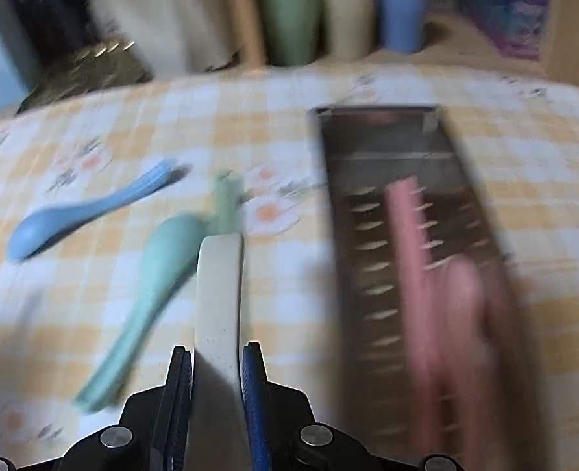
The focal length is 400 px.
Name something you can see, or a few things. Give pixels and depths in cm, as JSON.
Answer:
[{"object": "white spoon", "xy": [219, 418], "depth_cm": 10.2}, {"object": "tray", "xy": [352, 158], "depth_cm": 29.8}]

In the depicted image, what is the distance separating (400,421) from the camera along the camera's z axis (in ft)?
0.574

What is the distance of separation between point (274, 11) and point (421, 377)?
14.67 inches

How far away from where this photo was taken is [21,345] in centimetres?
20.7

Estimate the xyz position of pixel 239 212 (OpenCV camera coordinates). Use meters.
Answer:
(-0.034, -0.015, 0.268)

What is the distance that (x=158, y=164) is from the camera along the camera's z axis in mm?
287

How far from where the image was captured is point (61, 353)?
0.667 feet

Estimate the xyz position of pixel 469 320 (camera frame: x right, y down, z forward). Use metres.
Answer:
(0.103, 0.045, 0.207)

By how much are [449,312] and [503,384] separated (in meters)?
0.051

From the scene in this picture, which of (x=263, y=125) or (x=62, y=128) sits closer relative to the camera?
(x=263, y=125)

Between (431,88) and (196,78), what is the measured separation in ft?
0.800

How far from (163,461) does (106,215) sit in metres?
0.245

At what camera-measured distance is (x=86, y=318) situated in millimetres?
219

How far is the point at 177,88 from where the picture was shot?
1.286 feet

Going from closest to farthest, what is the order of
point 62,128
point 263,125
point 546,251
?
point 546,251 < point 263,125 < point 62,128

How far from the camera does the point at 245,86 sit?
1.243ft

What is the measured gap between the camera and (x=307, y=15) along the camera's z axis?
0.393 metres

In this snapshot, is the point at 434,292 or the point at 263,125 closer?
the point at 434,292
